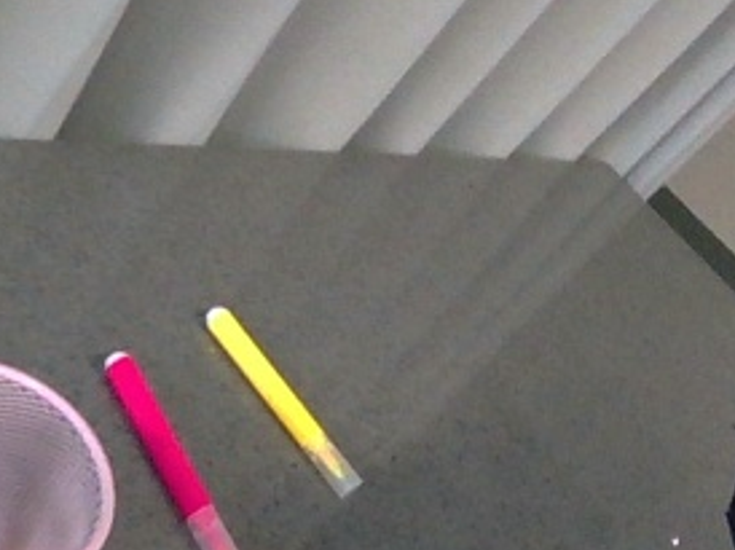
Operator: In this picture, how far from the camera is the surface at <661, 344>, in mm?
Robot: Around 1070mm
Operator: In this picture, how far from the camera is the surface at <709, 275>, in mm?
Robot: Around 1319mm
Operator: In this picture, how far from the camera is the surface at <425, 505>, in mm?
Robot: Around 645mm
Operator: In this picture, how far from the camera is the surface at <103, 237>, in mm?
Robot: Around 647mm
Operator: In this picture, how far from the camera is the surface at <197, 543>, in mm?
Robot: Around 508mm
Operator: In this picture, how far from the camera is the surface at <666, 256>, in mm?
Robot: Around 1278mm
